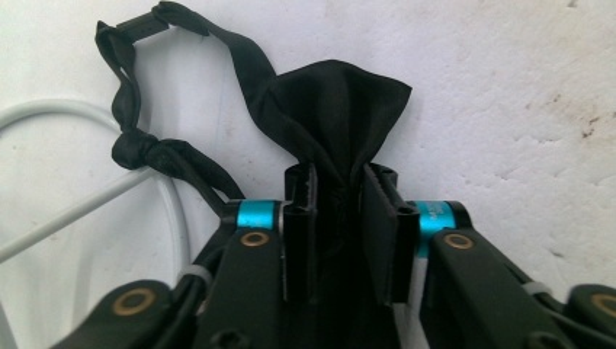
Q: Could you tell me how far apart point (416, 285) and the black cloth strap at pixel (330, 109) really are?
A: 0.053 metres
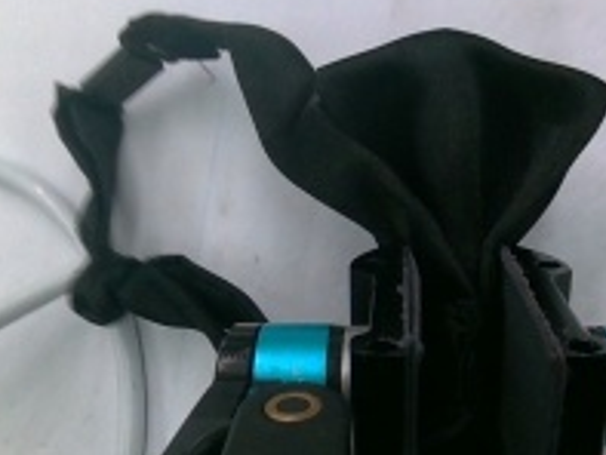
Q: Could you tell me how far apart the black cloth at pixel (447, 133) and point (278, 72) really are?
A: 0.028 metres
